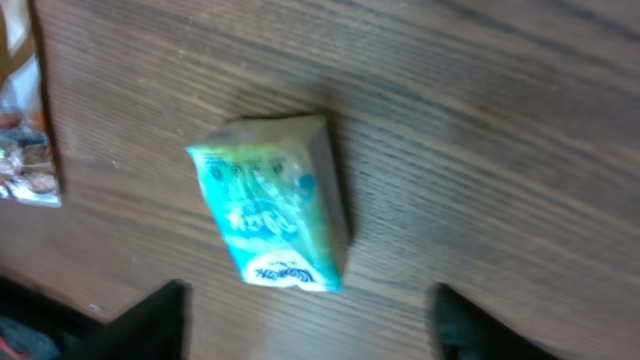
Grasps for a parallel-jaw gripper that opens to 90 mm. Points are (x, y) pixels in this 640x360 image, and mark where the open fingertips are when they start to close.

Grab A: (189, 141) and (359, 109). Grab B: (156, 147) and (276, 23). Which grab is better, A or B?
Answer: A

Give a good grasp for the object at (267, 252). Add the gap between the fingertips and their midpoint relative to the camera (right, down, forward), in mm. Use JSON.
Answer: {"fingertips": [[322, 94], [348, 275]], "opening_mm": 90, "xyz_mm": [9, 9, 137]}

